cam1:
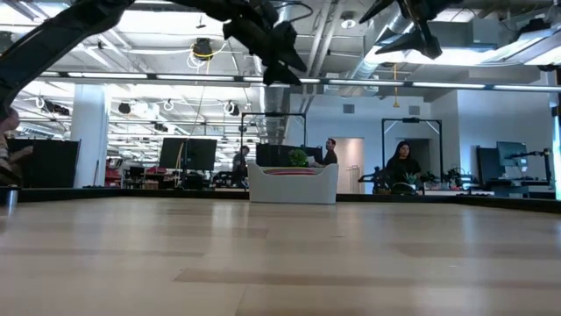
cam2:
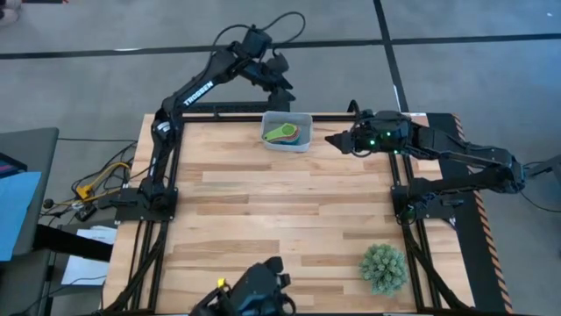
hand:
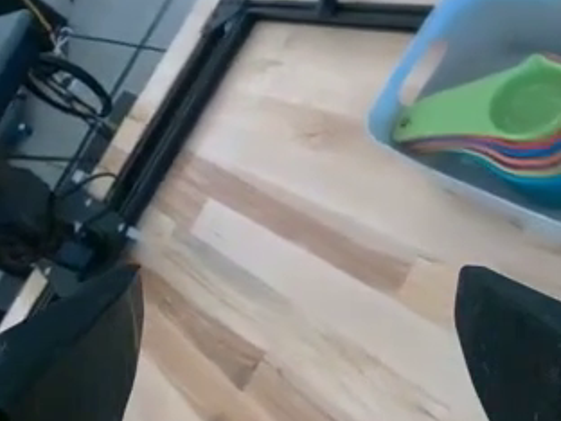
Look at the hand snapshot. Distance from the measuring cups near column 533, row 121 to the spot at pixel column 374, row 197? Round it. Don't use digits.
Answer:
Sixteen centimetres
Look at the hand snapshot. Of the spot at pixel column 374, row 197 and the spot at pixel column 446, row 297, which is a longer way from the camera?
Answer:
The spot at pixel column 374, row 197
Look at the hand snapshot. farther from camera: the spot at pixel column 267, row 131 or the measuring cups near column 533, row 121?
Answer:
The spot at pixel column 267, row 131
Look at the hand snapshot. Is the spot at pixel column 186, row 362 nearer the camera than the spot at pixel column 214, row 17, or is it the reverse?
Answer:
The spot at pixel column 186, row 362
